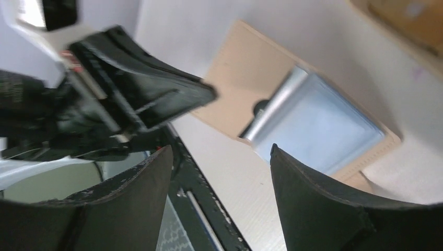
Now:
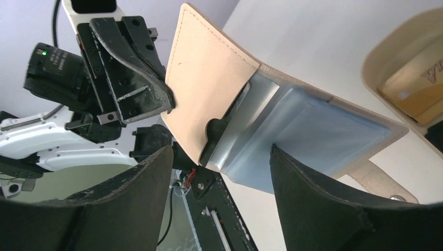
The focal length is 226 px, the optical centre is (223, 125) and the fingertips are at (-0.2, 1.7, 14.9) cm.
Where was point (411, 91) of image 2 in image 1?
[427, 3]
